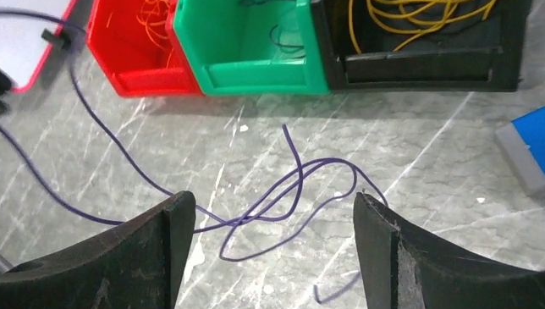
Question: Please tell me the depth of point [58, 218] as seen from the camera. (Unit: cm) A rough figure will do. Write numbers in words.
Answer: Forty-six centimetres

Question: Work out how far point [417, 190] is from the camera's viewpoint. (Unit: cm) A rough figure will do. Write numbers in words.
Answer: Twenty-five centimetres

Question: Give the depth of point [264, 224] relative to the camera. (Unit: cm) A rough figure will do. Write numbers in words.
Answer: Thirty-one centimetres

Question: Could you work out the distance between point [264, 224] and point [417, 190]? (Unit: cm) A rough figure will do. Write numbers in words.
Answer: Thirteen centimetres

